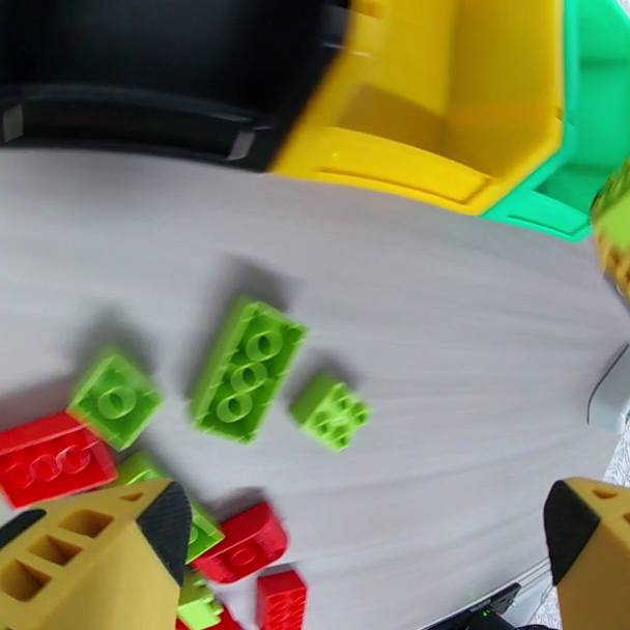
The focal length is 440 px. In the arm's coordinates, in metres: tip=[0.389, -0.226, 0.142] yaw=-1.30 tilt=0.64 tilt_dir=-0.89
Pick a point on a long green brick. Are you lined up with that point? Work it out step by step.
Long green brick: at (248, 368)
Where the gripper would land if it went straight down: (209, 362)
Offset right in the picture ≈ 0.017 m
Offset up in the picture ≈ -0.005 m
Picture right, in the arm's axes = (cos(yaw), sin(yaw)) = (cos(-1.30), sin(-1.30)) = (0.267, -0.964)
Picture up, in the arm's axes = (-sin(yaw), cos(yaw)) = (0.964, 0.267)
Move = offset right · picture right + offset up · picture up = 0.017 · (0.267, -0.964) + (-0.005) · (0.964, 0.267) = (0.000, -0.018) m
Goal = tip + move = (0.389, -0.226) + (0.000, -0.018) = (0.389, -0.244) m
Distance to move = √(0.000² + (-0.018)²) = 0.018 m
Lined up (within 0.02 m)? 0.018 < 0.02, so yes
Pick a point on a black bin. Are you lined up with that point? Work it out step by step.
Black bin: at (133, 72)
Where the gripper would land if it went straight down: (209, 362)
Offset right in the picture ≈ -0.030 m
Offset up in the picture ≈ 0.130 m
Picture right, in the arm's axes = (cos(yaw), sin(yaw)) = (cos(-1.30), sin(-1.30)) = (0.267, -0.964)
Picture up, in the arm's axes = (-sin(yaw), cos(yaw)) = (0.964, 0.267)
Move = offset right · picture right + offset up · picture up = -0.030 · (0.267, -0.964) + 0.130 · (0.964, 0.267) = (0.117, 0.064) m
Goal = tip + move = (0.389, -0.226) + (0.117, 0.064) = (0.506, -0.162) m
Distance to move = √(0.117² + 0.064²) = 0.133 m
Lined up (within 0.02 m)? 0.133 ≥ 0.02, so no
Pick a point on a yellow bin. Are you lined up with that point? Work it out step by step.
Yellow bin: at (445, 94)
Where the gripper would land if it went straight down: (209, 362)
Offset right in the picture ≈ 0.143 m
Offset up in the picture ≈ 0.136 m
Picture right, in the arm's axes = (cos(yaw), sin(yaw)) = (cos(-1.30), sin(-1.30)) = (0.267, -0.964)
Picture up, in the arm's axes = (-sin(yaw), cos(yaw)) = (0.964, 0.267)
Move = offset right · picture right + offset up · picture up = 0.143 · (0.267, -0.964) + 0.136 · (0.964, 0.267) = (0.169, -0.102) m
Goal = tip + move = (0.389, -0.226) + (0.169, -0.102) = (0.558, -0.328) m
Distance to move = √(0.169² + (-0.102)²) = 0.197 m
Lined up (within 0.02 m)? 0.197 ≥ 0.02, so no
